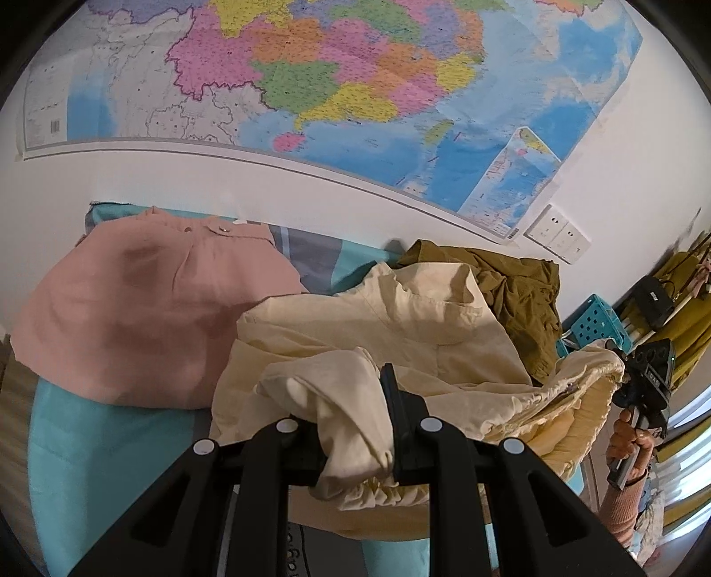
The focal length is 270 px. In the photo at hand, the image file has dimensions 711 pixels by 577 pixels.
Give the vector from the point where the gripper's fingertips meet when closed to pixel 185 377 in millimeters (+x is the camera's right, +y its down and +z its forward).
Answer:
(-160, 36, 85)

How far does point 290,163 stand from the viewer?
0.995 ft

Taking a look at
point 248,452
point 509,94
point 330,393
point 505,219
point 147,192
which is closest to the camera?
point 248,452

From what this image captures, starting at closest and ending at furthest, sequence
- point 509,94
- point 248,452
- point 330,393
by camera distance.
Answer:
point 248,452 < point 330,393 < point 509,94

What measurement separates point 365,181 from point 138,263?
1.007ft

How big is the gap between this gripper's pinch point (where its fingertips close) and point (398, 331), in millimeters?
242

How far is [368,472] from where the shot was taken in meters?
0.071

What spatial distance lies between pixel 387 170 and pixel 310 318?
0.215 meters

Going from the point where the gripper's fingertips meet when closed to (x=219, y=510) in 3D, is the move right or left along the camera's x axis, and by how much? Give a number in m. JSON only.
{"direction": "left", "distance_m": 0.037}

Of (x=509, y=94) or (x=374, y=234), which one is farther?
(x=374, y=234)

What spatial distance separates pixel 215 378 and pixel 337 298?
174mm

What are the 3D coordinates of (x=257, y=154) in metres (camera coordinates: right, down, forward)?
(-0.120, -0.180, 0.284)

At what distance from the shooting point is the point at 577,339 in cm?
74.7

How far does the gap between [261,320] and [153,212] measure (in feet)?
0.794

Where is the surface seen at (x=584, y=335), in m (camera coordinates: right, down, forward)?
(0.822, 0.122, 0.724)

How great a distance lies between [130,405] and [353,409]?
259 mm

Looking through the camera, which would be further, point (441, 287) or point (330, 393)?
point (441, 287)

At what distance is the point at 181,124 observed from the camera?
0.222 meters

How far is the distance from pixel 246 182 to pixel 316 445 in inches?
13.31

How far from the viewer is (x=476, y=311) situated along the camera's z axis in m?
0.367

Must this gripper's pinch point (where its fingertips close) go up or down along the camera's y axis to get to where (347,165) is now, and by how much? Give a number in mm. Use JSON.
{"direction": "up", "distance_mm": 208}

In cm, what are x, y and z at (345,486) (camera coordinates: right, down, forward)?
(-0.3, 5.7, 7.0)

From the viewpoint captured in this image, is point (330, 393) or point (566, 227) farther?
point (566, 227)

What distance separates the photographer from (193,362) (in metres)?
0.224

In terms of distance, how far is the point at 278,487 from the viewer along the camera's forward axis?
0.180 feet

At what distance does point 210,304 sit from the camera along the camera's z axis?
25.8cm

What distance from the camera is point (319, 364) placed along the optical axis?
10.3 centimetres
